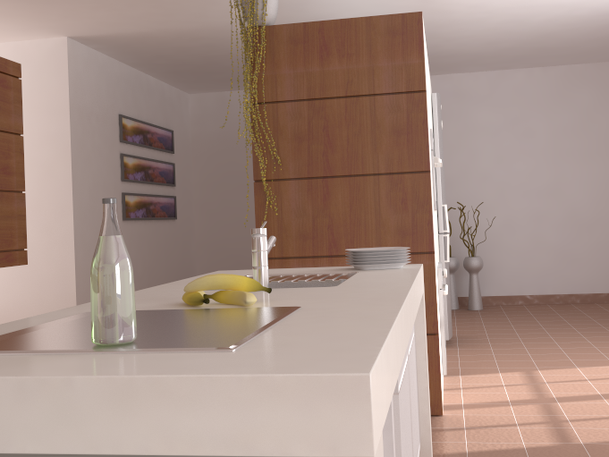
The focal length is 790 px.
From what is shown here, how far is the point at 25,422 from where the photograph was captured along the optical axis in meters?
1.03

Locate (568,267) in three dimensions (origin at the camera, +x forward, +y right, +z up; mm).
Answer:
(8344, 2755, -408)

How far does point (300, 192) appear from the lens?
4035 millimetres

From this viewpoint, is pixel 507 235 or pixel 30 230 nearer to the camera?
pixel 30 230

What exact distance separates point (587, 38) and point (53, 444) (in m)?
6.96

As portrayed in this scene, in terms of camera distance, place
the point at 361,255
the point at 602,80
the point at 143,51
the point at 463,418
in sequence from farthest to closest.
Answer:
the point at 602,80 → the point at 143,51 → the point at 463,418 → the point at 361,255

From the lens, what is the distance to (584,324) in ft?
22.4

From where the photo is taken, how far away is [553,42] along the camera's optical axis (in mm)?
7142

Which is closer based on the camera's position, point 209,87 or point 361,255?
point 361,255

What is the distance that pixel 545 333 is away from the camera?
6.42 m

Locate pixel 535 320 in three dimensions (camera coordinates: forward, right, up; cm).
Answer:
(717, 207, -82)

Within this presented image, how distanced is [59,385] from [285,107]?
313 cm

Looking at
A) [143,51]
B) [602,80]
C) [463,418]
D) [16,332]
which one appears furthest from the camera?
[602,80]

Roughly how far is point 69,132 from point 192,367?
5390 millimetres

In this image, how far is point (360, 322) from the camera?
1425 millimetres

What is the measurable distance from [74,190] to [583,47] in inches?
190

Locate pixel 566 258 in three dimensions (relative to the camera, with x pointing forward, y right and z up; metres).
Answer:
(8.35, 2.74, -0.31)

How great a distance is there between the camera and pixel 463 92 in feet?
27.9

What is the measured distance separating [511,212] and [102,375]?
7.82m

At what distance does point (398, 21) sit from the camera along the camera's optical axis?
393cm

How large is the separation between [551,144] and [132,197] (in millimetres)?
4356

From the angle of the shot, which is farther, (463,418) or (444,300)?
(444,300)

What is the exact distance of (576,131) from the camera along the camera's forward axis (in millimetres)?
8303
